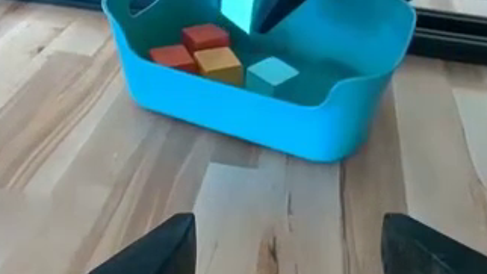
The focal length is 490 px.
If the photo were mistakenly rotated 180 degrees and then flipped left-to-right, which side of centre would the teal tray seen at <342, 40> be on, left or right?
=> Right
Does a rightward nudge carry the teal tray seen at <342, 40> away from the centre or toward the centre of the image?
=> Away from the centre
